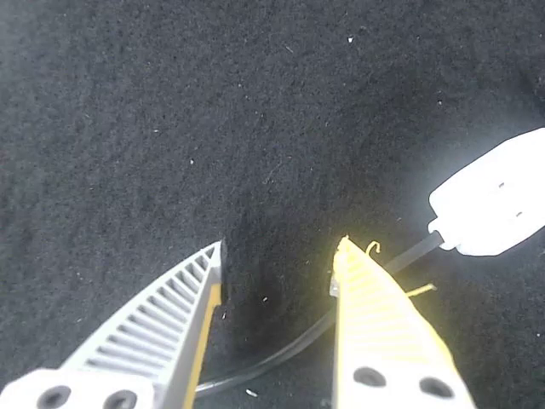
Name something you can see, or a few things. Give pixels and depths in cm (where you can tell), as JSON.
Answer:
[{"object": "socket", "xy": [494, 205], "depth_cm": 14.4}, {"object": "cable", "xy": [294, 345]}]

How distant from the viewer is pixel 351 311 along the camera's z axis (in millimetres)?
95

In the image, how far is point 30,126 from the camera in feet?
0.481

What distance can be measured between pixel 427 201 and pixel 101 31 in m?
0.147

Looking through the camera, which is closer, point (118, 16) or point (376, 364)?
point (376, 364)

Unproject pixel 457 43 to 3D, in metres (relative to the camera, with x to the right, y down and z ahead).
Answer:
(0.086, -0.068, 0.171)

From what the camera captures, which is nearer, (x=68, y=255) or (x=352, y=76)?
(x=68, y=255)

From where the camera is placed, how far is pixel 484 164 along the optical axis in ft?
0.490

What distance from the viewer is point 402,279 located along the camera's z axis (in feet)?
0.486

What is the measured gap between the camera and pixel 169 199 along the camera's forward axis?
14.5cm

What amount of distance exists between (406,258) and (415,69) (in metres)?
0.081

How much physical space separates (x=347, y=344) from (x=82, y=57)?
0.143 metres

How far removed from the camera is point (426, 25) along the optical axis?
17.2 cm

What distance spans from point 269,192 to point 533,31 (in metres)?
0.145

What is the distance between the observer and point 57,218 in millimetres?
141

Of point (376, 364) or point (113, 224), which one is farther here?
point (113, 224)

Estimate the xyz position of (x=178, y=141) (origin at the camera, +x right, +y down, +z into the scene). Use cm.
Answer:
(-3.3, -2.2, 15.0)

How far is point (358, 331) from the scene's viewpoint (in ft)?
0.292
